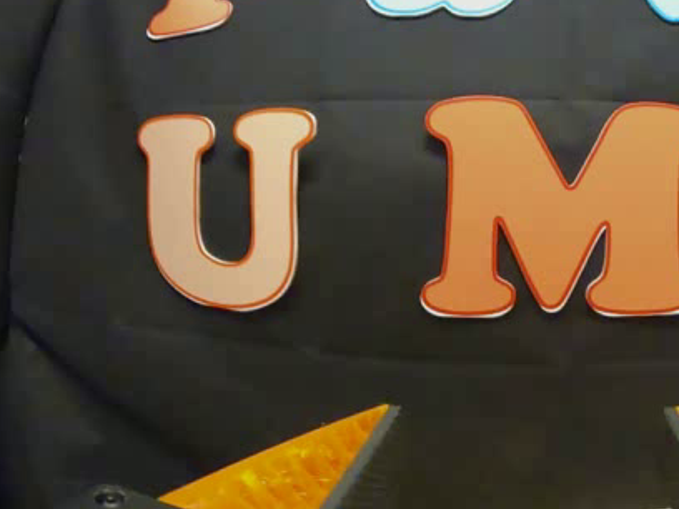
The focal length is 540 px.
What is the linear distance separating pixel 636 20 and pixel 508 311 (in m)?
0.530

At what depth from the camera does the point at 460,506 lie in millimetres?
745

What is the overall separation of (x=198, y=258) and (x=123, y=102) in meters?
0.348

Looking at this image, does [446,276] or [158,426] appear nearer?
[446,276]

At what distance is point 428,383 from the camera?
740 mm

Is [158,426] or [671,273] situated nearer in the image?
[671,273]

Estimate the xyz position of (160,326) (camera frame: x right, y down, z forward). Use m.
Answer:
(-0.311, 0.141, 0.869)

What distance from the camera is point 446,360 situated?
729 millimetres

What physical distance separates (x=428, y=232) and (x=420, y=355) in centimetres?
19.8

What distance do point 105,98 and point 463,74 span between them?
651 millimetres

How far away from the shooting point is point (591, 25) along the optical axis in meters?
0.646

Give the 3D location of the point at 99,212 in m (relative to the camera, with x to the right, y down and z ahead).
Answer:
(-0.444, -0.069, 0.899)

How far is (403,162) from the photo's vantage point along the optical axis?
73.3 cm

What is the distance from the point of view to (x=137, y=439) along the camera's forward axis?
36.24 inches

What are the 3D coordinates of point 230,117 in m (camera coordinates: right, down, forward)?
(-0.182, -0.234, 0.811)

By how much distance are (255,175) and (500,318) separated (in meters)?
0.427

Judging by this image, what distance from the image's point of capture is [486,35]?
692mm

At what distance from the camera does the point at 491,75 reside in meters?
0.692

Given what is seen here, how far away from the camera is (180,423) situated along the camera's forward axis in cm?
88.1

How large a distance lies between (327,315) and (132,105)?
0.530m
